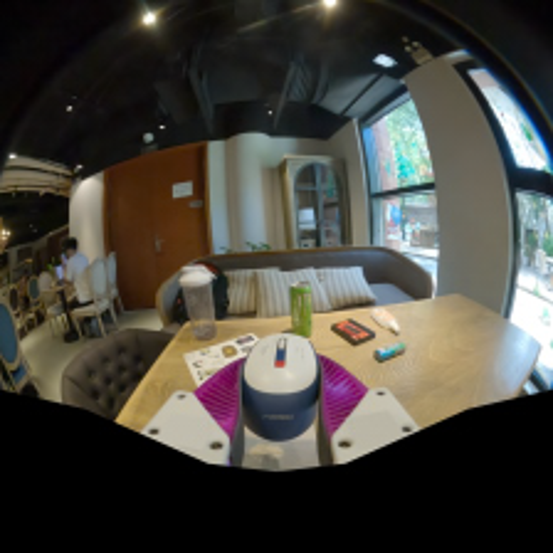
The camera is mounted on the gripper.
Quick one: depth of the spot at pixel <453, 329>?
480 millimetres, roughly.
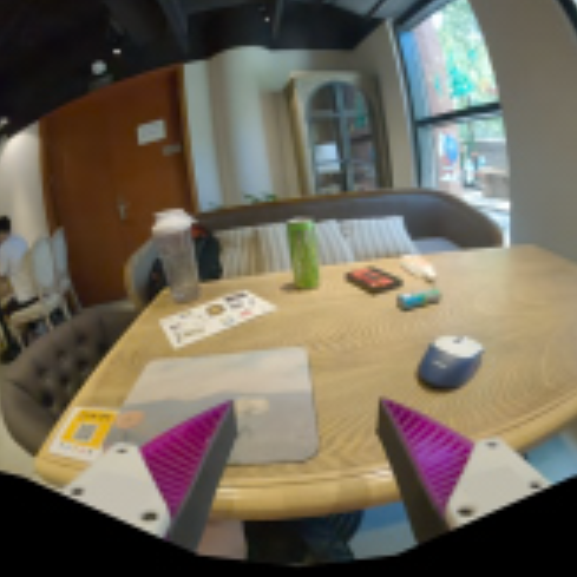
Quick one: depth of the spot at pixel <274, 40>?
2534 millimetres, roughly.
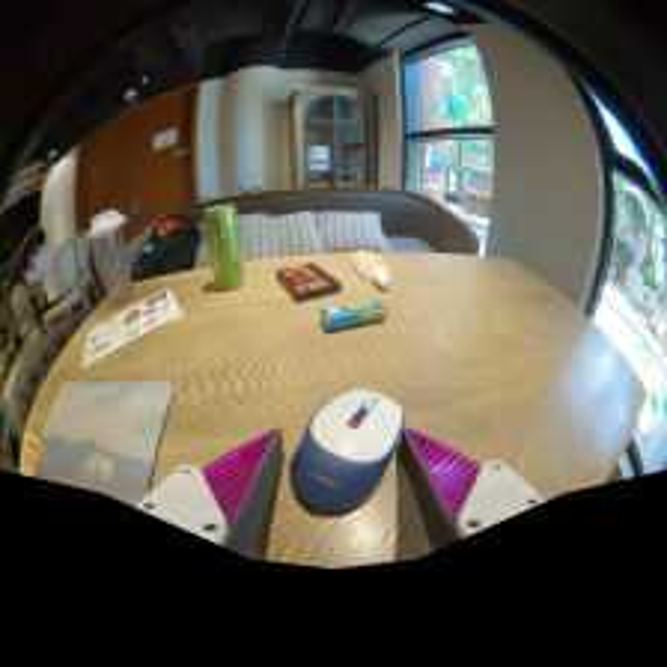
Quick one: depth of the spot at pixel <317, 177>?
2253 millimetres, roughly.
